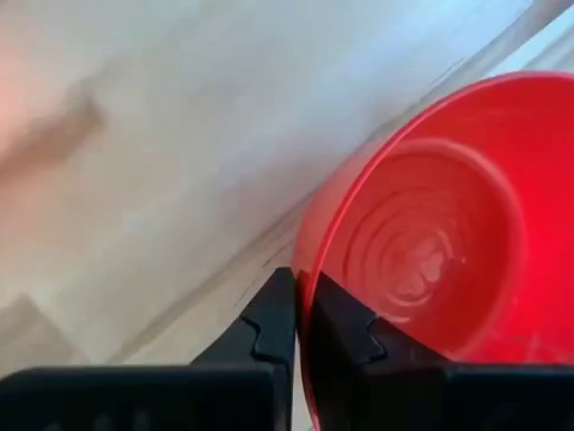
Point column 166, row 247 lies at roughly 6.2 in from the camera.
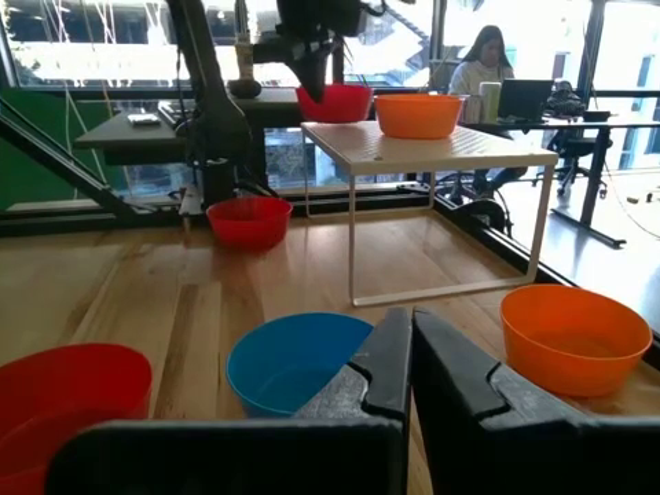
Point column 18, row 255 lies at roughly 25.1 in from the camera.
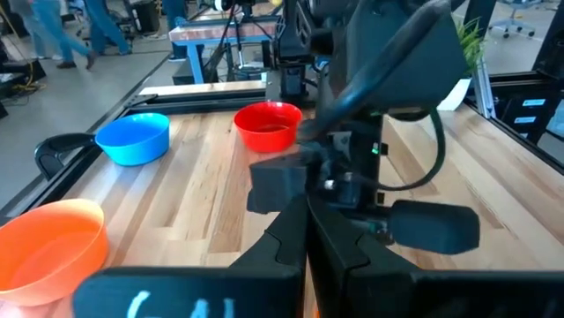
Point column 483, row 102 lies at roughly 21.5 in from the camera.
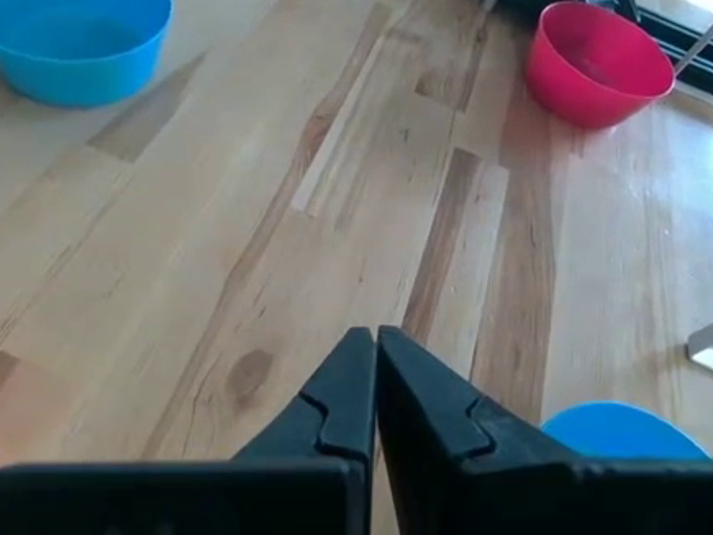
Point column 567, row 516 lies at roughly 1.6 in from the camera.
